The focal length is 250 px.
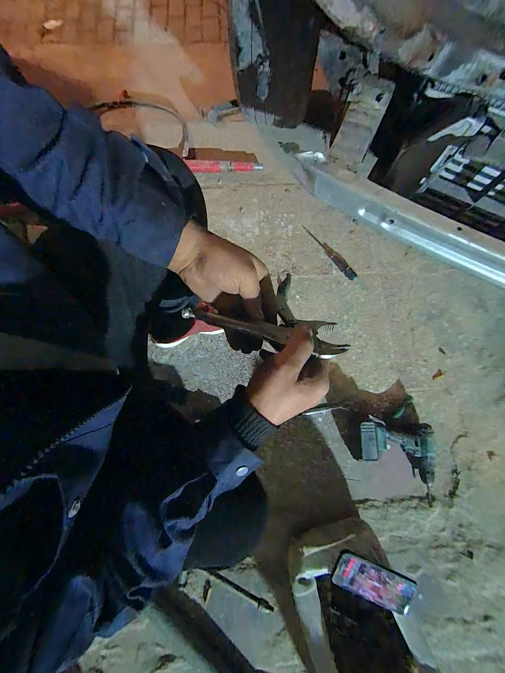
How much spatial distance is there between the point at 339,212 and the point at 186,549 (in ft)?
3.256

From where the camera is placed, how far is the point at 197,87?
3.752 feet

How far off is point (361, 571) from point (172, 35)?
2489 millimetres

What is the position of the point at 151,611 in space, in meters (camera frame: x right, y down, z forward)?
(-0.256, 0.695, 0.620)

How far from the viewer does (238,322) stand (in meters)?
0.324

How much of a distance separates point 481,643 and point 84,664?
101.8 cm

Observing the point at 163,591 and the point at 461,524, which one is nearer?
the point at 163,591

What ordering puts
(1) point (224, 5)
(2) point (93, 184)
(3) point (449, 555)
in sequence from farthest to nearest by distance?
(1) point (224, 5) > (3) point (449, 555) > (2) point (93, 184)

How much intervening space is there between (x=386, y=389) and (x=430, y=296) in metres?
0.360

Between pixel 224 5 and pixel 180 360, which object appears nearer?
pixel 180 360

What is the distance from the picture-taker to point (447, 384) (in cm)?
77.6

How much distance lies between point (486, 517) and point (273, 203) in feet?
3.883

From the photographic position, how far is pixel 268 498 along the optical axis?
2.238ft

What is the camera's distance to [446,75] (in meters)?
0.319

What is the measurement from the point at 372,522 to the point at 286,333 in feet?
2.294

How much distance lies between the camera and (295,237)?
87.8 cm

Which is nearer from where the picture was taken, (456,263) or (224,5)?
(456,263)

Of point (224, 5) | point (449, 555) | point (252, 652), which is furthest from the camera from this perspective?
point (224, 5)

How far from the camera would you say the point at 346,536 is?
0.606 metres

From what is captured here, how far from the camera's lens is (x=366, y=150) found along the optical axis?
0.438m

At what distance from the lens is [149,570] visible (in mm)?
250

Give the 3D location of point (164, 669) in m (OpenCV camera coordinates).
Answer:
(-0.217, 0.816, 0.601)

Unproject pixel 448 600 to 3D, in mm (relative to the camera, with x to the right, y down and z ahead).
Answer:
(520, 702, 651)
